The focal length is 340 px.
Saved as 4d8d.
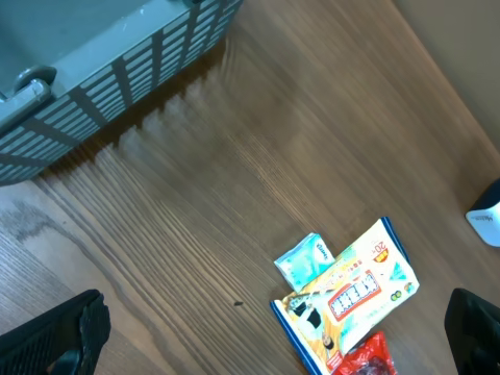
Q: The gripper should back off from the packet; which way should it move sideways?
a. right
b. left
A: b
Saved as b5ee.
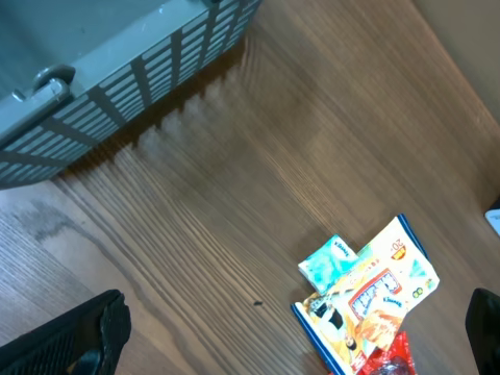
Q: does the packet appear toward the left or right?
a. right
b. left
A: a
